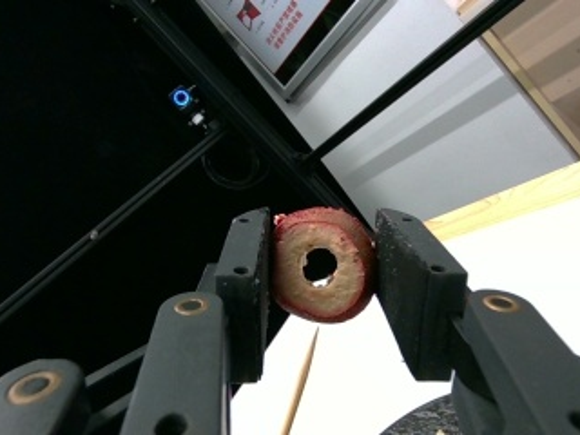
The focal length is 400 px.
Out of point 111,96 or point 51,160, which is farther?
point 111,96

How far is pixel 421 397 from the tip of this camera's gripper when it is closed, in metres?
0.227

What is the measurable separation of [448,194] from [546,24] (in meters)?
0.647

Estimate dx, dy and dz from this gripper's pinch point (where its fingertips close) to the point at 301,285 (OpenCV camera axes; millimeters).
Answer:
(-7, 8, -26)

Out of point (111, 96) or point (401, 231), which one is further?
point (111, 96)

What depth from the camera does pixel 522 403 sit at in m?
0.047

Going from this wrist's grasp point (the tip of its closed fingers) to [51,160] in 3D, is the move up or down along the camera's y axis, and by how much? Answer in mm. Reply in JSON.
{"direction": "up", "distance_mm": 180}

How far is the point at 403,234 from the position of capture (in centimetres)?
8.4

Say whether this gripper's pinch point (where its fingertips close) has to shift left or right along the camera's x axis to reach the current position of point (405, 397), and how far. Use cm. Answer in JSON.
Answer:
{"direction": "right", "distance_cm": 7.7}

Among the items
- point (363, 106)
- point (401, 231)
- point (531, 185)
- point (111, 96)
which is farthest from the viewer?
point (363, 106)

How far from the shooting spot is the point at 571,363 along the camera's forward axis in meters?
0.052

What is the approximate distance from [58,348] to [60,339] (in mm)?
24

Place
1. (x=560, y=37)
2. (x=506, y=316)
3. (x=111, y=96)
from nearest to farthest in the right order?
(x=506, y=316)
(x=560, y=37)
(x=111, y=96)

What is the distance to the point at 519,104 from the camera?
125.7 centimetres

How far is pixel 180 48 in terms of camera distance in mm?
1375

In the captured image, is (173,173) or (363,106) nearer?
(173,173)

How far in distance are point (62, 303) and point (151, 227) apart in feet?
1.119

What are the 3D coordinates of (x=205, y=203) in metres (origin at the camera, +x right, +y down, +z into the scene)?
(-0.308, -0.050, 1.443)

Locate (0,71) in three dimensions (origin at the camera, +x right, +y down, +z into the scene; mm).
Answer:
(-867, -438, 1174)

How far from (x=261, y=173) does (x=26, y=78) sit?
2.729 feet

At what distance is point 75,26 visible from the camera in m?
1.326

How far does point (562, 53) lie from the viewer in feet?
3.829

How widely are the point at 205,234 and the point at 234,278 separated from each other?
1375mm

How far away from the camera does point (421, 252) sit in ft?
0.246

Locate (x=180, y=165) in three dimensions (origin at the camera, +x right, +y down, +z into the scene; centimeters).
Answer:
(-39.0, -18.4, 140.5)

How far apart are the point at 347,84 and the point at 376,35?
213 mm

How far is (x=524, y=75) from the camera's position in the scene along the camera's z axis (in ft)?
4.033
